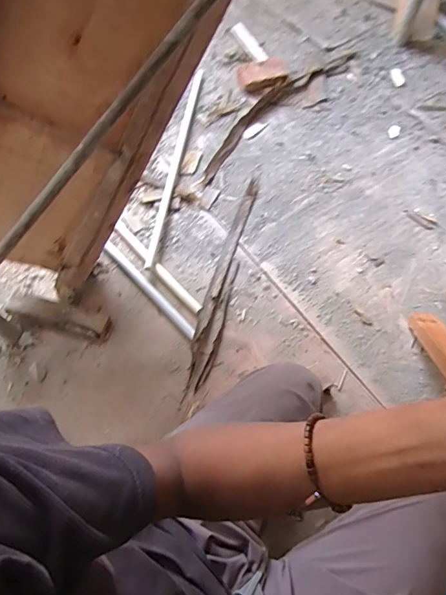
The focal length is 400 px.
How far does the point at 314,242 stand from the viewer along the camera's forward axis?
1.066m

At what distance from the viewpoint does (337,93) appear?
132.3 cm

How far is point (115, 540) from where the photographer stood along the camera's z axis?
280 millimetres

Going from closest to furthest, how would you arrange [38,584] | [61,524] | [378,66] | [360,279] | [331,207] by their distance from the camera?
1. [38,584]
2. [61,524]
3. [360,279]
4. [331,207]
5. [378,66]

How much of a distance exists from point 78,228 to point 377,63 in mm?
1181

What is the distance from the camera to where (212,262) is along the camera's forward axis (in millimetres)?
1032

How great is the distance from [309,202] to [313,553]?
851 millimetres

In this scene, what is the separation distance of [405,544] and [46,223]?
0.843m

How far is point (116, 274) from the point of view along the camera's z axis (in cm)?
101.0

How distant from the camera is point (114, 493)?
27.6 centimetres

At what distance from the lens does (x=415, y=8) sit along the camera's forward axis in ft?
4.320

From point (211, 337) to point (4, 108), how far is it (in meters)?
0.588

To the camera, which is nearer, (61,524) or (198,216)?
(61,524)

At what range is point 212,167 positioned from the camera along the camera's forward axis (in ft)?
3.824

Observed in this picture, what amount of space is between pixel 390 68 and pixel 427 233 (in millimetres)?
664

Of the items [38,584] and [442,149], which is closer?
[38,584]

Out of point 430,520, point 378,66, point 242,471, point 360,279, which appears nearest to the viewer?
point 242,471

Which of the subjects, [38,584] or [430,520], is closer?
[38,584]

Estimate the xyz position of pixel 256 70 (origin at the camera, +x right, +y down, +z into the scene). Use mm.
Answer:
(109, -741, 1317)

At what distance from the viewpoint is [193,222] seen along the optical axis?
108.8 centimetres

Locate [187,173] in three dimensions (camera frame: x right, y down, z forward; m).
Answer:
(-0.101, -0.357, 1.157)

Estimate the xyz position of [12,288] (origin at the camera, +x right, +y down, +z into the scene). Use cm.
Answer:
(-51.6, -2.3, 98.8)

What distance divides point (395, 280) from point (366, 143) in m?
0.471
